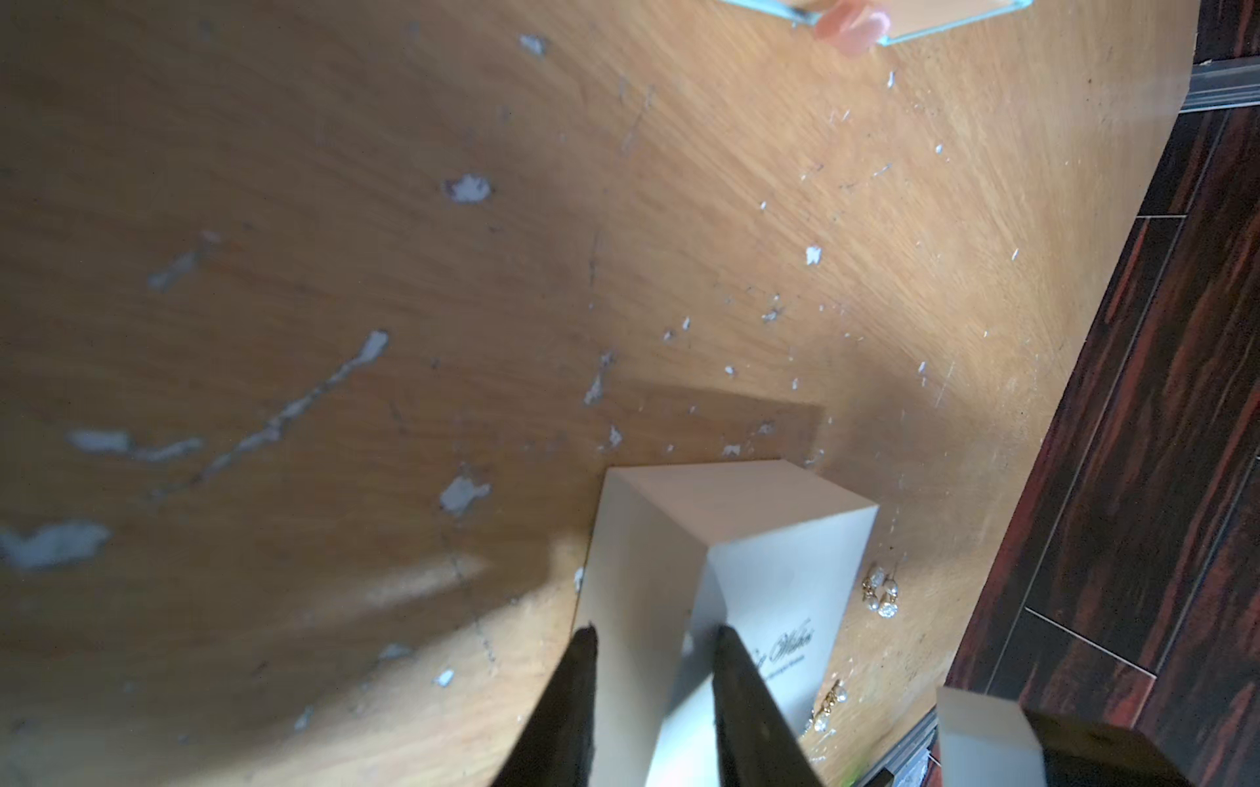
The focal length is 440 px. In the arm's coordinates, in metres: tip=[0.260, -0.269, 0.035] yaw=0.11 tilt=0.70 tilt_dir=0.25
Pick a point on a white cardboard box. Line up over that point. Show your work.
White cardboard box: at (737, 542)
Spot straight below the gripper: (640, 644)
Error right in the image ≈ 0.016 m
Error up in the image ≈ 0.024 m
Image right, in the arm's axes = (cos(yaw), sin(yaw)) = (cos(0.11), sin(0.11)) = (0.994, 0.110)
Image up, in the arm's axes = (-sin(yaw), cos(yaw)) = (-0.110, 0.994)
Move = error right × image right + error up × image up = 0.016 × (0.994, 0.110) + 0.024 × (-0.110, 0.994) = (0.013, 0.026) m
Goal = tip + move = (0.260, -0.269) + (0.013, 0.026) = (0.273, -0.243) m
Distance to move = √(0.013² + 0.026²) = 0.029 m
Already lined up (within 0.02 m)? 0.029 ≥ 0.02, so no
